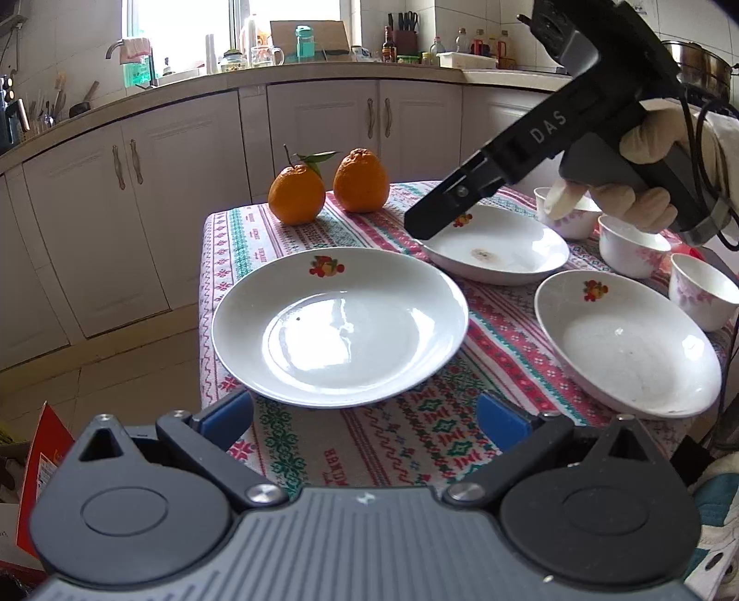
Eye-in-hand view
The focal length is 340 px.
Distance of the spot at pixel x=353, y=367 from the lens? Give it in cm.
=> ~22.9 centimetres
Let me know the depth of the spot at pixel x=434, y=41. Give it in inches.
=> ~45.6 inches
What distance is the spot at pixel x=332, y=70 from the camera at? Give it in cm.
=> ~88.1 centimetres
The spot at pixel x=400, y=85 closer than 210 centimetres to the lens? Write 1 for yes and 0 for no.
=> 1
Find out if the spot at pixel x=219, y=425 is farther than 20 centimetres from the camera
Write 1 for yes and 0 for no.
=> 0
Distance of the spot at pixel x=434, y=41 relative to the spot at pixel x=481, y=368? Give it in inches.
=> ~61.2 inches
